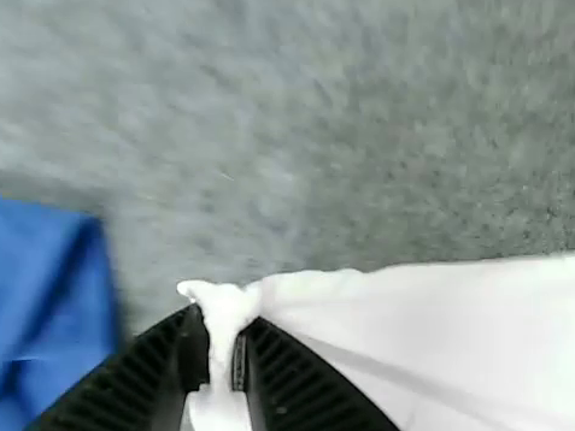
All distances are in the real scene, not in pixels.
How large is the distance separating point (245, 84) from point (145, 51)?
0.031m

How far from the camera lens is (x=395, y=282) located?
19.2 cm

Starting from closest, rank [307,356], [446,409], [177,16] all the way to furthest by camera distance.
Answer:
[307,356] < [177,16] < [446,409]

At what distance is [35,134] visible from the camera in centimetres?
16.4

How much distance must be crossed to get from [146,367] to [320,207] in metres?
0.095

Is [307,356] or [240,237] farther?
[240,237]

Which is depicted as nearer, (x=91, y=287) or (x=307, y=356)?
(x=307, y=356)

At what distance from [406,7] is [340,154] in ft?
0.154

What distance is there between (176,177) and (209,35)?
45 mm

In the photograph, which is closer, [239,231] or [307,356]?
[307,356]

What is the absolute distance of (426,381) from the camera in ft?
0.638

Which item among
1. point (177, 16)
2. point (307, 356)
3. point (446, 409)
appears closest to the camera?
point (307, 356)

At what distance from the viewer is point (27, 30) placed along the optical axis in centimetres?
15.4

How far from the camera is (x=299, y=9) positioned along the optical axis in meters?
0.164

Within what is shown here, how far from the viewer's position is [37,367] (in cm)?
16.6

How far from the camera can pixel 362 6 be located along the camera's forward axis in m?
0.166

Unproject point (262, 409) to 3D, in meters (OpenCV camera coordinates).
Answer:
(-0.004, 0.034, 0.095)

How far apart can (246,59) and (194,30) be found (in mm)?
17

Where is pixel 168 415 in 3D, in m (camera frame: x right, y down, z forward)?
(-0.023, 0.038, 0.102)

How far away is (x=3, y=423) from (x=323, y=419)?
5.06 inches

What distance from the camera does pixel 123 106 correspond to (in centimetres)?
16.5

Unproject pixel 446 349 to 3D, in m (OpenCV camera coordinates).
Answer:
(0.055, 0.047, 0.195)

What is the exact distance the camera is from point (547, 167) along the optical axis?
0.625 ft
